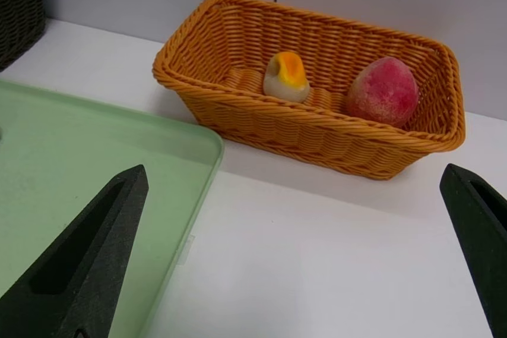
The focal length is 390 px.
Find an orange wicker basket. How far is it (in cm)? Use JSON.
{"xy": [239, 28], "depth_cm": 47.9}
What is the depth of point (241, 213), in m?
0.365
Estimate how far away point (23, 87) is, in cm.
43.4
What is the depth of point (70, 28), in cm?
54.9
